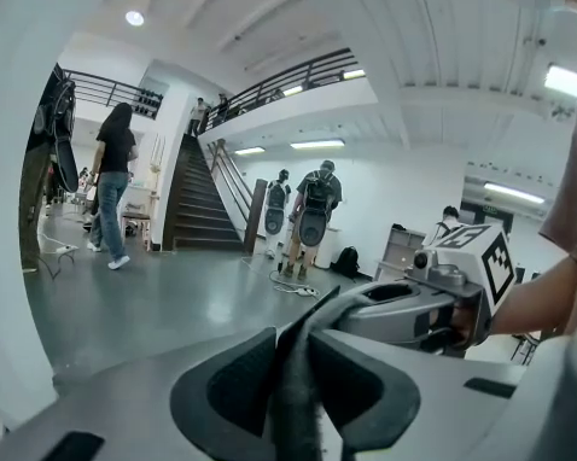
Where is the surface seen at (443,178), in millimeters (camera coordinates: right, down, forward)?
(2476, -882, 2365)

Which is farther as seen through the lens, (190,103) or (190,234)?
(190,234)

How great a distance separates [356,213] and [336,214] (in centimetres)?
40.9

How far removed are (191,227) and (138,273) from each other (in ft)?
4.662

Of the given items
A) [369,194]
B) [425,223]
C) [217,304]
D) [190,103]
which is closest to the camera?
[217,304]

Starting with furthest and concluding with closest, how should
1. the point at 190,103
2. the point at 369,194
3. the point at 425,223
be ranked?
1. the point at 369,194
2. the point at 425,223
3. the point at 190,103

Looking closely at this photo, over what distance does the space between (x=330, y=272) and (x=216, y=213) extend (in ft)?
7.899

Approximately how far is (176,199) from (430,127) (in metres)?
3.746

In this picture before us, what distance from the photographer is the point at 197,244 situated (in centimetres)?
259.2

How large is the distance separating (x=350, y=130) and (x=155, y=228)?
3.552 meters

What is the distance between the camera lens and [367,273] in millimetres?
2988

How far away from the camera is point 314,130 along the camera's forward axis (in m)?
3.488

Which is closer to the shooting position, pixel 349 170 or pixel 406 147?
pixel 406 147

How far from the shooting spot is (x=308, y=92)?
253.4 centimetres

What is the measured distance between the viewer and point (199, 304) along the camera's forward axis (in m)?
1.219

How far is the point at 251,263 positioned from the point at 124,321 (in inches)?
71.15

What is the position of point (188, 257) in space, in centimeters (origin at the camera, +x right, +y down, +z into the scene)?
(-127.7, 33.6, 214.1)

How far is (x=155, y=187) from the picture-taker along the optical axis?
2.139 metres

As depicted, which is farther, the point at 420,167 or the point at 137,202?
the point at 420,167

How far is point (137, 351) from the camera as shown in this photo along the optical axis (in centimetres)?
62.3

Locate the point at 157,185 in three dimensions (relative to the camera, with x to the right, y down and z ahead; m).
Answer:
(-1.726, -0.623, 2.086)

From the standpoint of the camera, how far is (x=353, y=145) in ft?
11.104

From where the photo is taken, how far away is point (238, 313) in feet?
4.105
